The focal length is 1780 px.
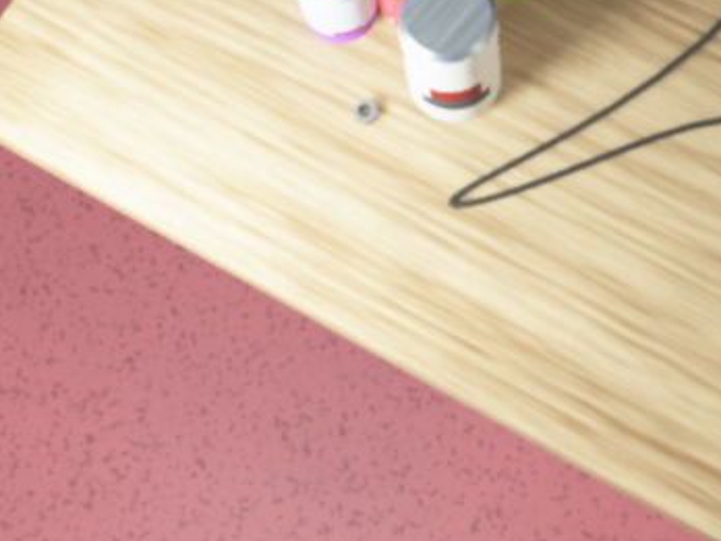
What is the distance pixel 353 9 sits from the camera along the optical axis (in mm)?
1247

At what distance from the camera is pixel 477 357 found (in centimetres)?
122.8

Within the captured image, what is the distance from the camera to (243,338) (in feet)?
6.815

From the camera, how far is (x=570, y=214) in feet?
4.094

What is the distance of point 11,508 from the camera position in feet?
6.730

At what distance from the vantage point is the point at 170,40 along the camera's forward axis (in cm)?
131.1

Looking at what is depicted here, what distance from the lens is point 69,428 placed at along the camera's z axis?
6.789 ft
